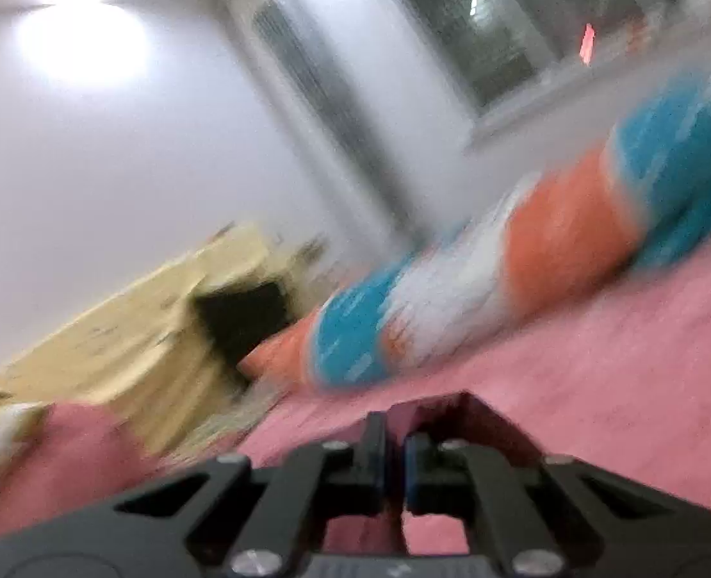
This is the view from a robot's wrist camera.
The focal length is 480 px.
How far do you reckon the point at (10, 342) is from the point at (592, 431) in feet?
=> 5 feet
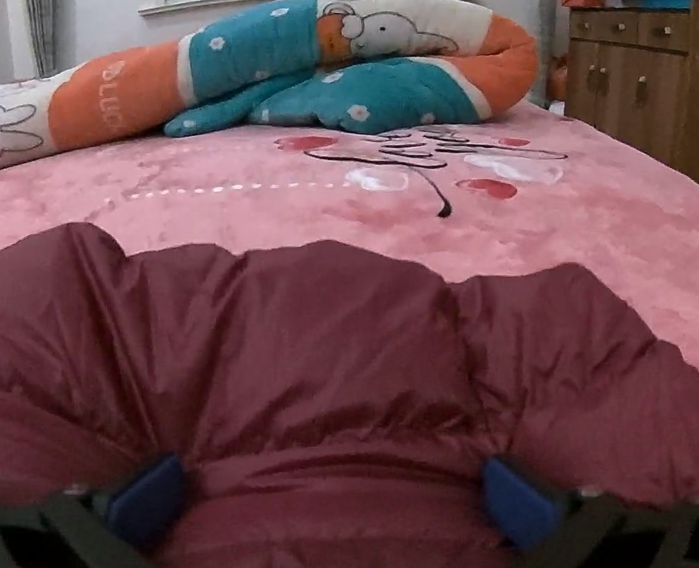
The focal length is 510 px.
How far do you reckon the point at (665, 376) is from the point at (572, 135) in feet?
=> 2 feet
